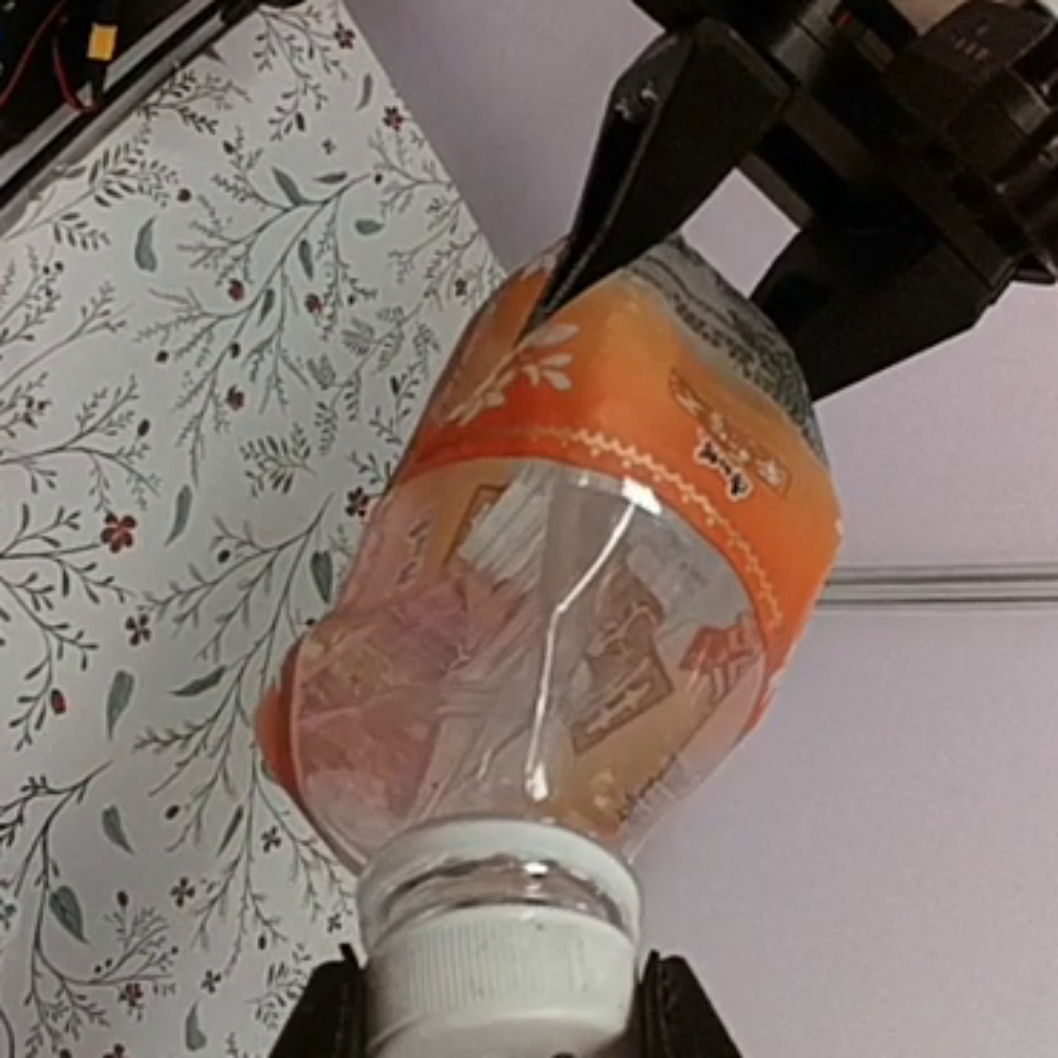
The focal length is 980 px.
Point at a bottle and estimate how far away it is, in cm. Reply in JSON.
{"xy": [594, 551], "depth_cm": 11.6}
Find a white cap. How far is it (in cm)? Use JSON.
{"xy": [500, 1002], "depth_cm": 7.8}
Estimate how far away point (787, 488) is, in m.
0.13
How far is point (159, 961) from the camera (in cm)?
42.0
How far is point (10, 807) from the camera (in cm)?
36.6
